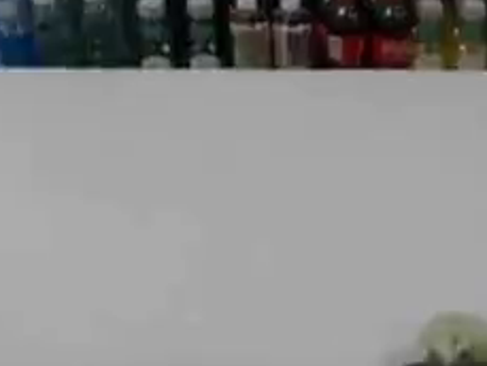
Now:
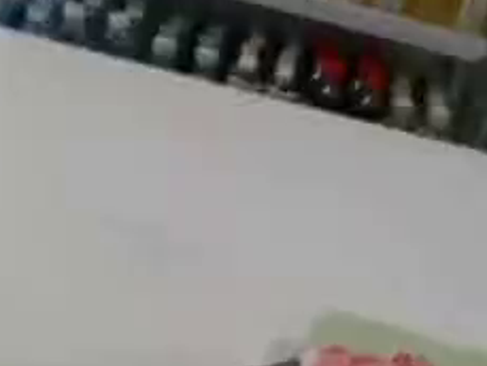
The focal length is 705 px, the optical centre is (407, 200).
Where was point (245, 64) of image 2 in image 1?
[244, 5]
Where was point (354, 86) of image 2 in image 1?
out of view
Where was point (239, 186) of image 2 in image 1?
[249, 233]
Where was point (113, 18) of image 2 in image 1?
out of view
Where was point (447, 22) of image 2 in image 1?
out of view
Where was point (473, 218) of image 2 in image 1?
out of view
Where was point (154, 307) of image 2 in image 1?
out of view
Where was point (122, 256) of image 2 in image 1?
out of view
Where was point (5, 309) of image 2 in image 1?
out of view
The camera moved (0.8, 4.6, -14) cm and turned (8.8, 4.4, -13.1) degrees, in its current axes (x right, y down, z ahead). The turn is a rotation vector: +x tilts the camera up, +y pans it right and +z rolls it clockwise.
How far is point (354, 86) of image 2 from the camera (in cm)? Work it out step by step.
Same point in image 1: out of view, so can't triangulate
Depth ≈ 128.2 cm
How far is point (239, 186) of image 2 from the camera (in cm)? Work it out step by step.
Same point in image 1: (249, 233)
Lens distortion: small
With the camera's turn undone = (249, 233) rotated by (-8.8, -4.4, 13.1) degrees = (172, 299)
Shift in y = 299 - 186 = 113 px
Pixels from centre = 299 - 200 = 99 px
Depth = (focal length * move down - pixels from centre * move ahead) / shift = (705 * 4.6 - 99 * (-14)) / 113 = (3243 - (-1386)) / 113 = 4629 / 113 = 41.0 cm
